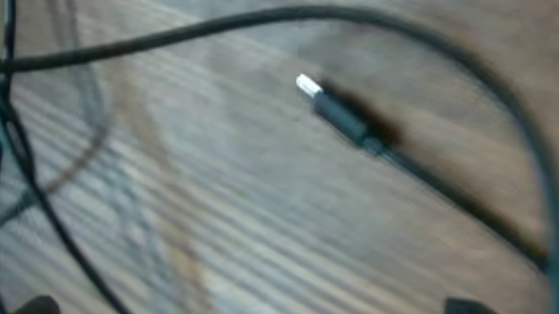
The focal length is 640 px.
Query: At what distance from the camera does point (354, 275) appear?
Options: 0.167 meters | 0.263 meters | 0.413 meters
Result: 0.167 meters
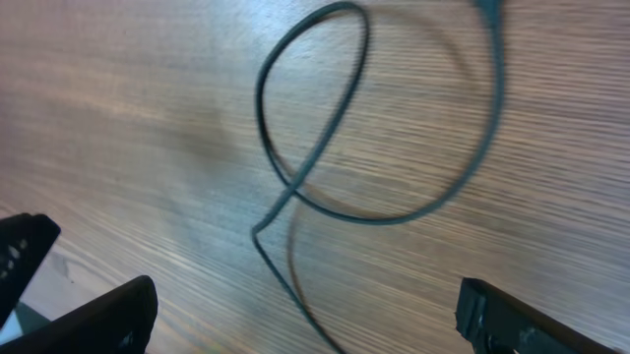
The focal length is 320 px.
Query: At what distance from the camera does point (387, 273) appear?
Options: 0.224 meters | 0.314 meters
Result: 0.224 meters
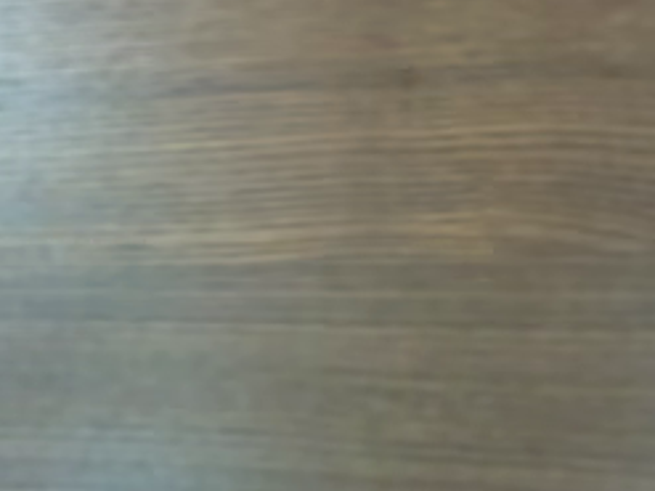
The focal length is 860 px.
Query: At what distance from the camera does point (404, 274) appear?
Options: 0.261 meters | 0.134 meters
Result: 0.261 meters
